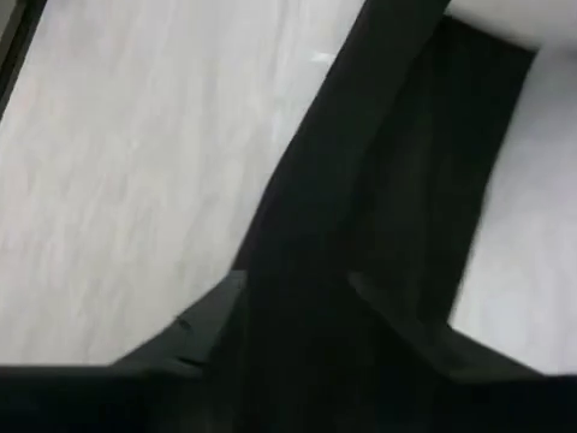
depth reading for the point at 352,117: 191 millimetres
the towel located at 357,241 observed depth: 172 millimetres
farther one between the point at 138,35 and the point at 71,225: The point at 138,35
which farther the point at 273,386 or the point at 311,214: The point at 311,214
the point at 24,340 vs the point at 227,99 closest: The point at 24,340
